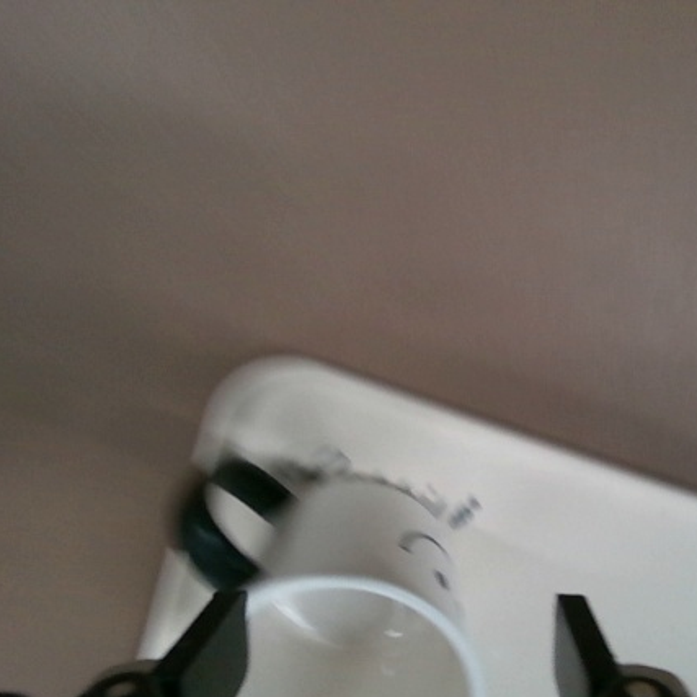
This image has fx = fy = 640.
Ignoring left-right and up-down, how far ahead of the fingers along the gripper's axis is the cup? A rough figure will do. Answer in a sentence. Along the gripper's pointing direction, the cup lies ahead of the fingertips by 0.08 m.
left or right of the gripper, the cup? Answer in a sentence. For alignment with the cup, the direction of travel is left.
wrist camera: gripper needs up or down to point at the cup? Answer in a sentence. In this camera frame, the fingers aim at the cup once they move down.
